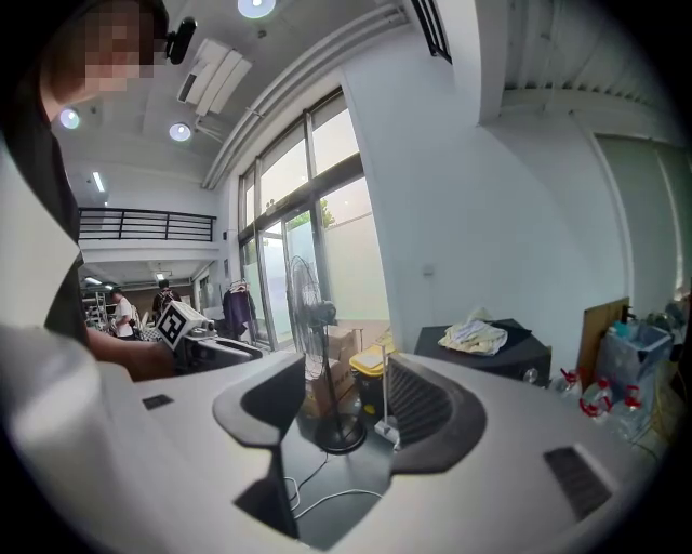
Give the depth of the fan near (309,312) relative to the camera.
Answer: 104.3 cm
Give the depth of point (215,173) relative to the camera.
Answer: 332.8 cm
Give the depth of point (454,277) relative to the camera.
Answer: 113.5 cm
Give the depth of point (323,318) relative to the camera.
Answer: 106.7 cm
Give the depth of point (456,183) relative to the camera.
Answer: 106.2 cm
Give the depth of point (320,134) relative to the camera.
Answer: 218.0 cm
